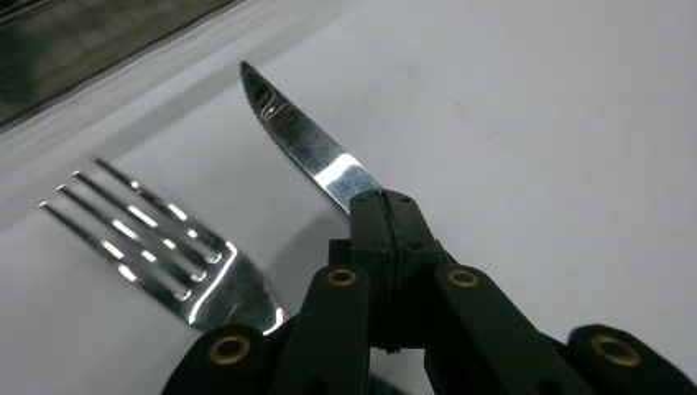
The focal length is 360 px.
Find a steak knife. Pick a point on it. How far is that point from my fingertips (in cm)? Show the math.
Where the fingertips would meet: pixel (378, 221), depth ≈ 11.4 cm
Steak knife: pixel (308, 148), depth ≈ 11.4 cm
Forward = object depth - fingertip depth = 11.4 - 11.4 = 0.0 cm
Right of the fingertips ≈ -2.2 cm
Down from the fingertips ≈ -2.3 cm
Distance = sqrt(forward^2 + right^2 + down^2) = sqrt(0.0^2 + (-2.2)^2 + (-2.3)^2) = 3.2 cm
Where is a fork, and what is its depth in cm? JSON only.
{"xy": [165, 239], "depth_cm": 11.0}
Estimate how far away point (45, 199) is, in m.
0.112
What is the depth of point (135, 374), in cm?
9.7
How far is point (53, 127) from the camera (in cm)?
12.2
